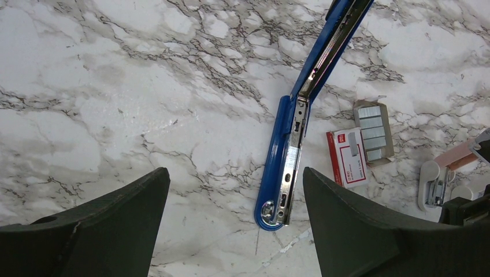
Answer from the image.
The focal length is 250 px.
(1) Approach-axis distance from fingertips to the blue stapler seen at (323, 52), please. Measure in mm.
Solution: 133 mm
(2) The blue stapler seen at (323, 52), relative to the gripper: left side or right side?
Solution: right
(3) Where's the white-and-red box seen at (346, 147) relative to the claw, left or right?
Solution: right
